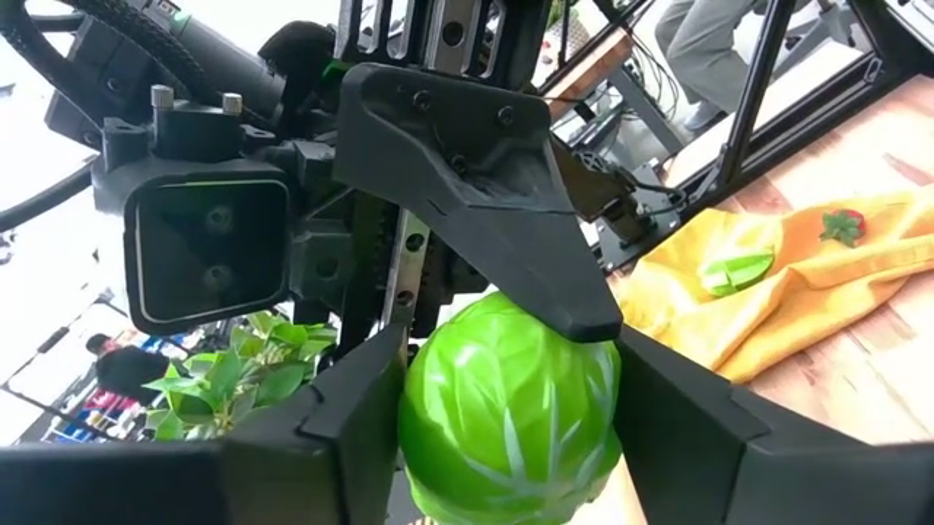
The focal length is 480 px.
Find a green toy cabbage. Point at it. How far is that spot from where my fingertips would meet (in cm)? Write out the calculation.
Where the fingertips would meet: at (513, 349), depth ≈ 11.0 cm
Green toy cabbage: at (507, 436), depth ≈ 7.9 cm
Forward = object depth − fingertip depth = 7.9 − 11.0 = -3.1 cm
Right of the fingertips ≈ -0.4 cm
Down from the fingertips ≈ 0.9 cm
Distance = √(forward² + right² + down²) = √((-3.1)² + (-0.4)² + 0.9²) = 3.3 cm
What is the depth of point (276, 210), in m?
0.139
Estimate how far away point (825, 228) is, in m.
0.484
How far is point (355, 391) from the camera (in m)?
0.072
